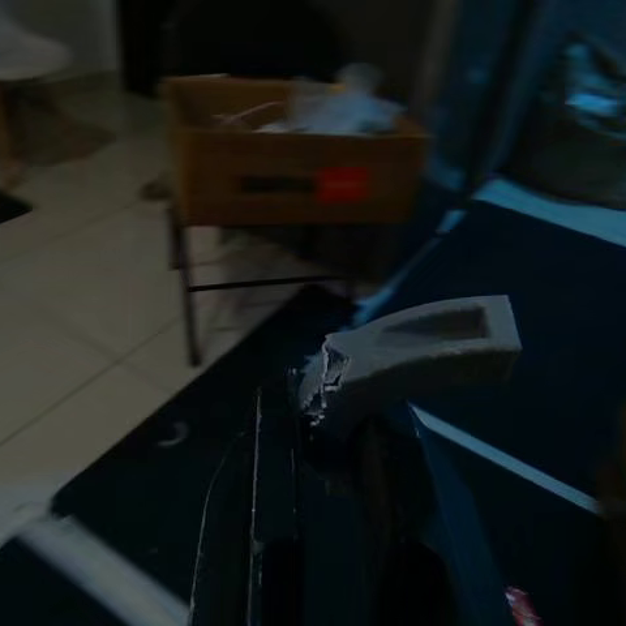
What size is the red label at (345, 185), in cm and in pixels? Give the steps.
Physical size ≈ 9.2 cm
Opposite edges: (318, 185), (368, 185)
Size in pixels = 368 − 318 = 50 px
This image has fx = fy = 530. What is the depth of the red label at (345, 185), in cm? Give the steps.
Depth = focal length × physical size ÷ size in pixels = 530 × 9.2 ÷ 50 = 97.5 cm
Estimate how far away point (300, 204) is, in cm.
95.2
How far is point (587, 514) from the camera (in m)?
0.949
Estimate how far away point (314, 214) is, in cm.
97.3
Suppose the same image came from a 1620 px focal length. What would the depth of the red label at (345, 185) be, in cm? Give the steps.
Depth = focal length × physical size ÷ size in pixels = 1620 × 9.2 ÷ 50 = 298.1 cm
